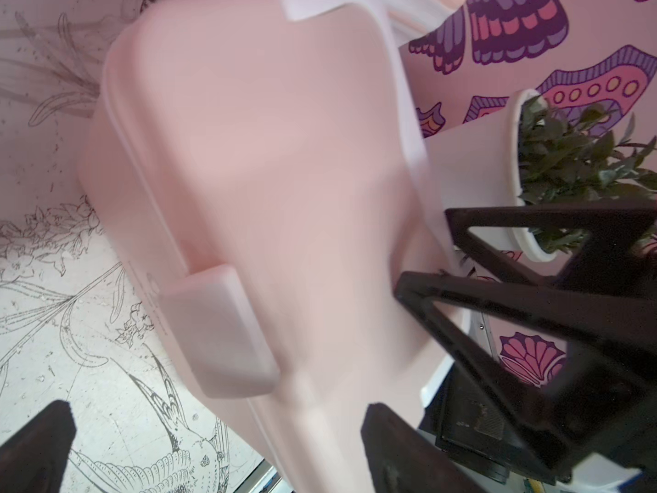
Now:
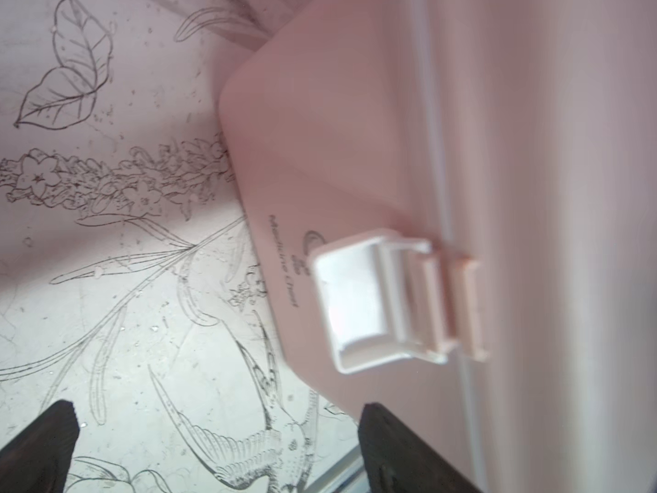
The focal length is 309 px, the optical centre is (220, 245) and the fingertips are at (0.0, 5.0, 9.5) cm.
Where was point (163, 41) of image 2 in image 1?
[17, 128]
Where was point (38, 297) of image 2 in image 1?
out of view
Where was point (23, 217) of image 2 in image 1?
out of view
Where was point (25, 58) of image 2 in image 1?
out of view
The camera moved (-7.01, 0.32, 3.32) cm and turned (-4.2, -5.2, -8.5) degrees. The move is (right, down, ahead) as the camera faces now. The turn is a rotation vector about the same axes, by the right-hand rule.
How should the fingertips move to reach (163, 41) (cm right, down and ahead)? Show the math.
Same point in image 1: (17, 128)
Lens distortion: small
Corrected for the turn = (17, 128) rotated by (4.2, 5.2, 8.5) degrees = (69, 82)
Shift in x = 69 - 163 = -94 px
Pixels from centre = 69 - 220 = -151 px
Depth = (focal length * move right - pixels from centre * move ahead) / shift = (309 * (-7.01) - (-151) * 3.32) / (-94) = (-2166.09 - (-501.32)) / (-94) = -1664.77 / (-94) = 17.7 cm
Right of the camera ≈ -3.2 cm
Down from the camera ≈ -10.9 cm
Offset = (right, down, depth) - fingertips = (-3.2, -10.9, 17.7) - (0.0, 5.0, 9.5) = (-3.2, -15.9, 8.2) cm
Would the fingertips close on that exact spot? no
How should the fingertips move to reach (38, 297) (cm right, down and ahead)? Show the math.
Same point in image 1: out of view, so can't triangulate
Depth ≈ 15.9 cm
Right of the camera ≈ -9.3 cm
Down from the camera ≈ 2.5 cm
Offset = (right, down, depth) - fingertips = (-9.3, 2.5, 15.9) - (0.0, 5.0, 9.5) = (-9.3, -2.5, 6.4) cm
Would the fingertips close on that exact spot? no
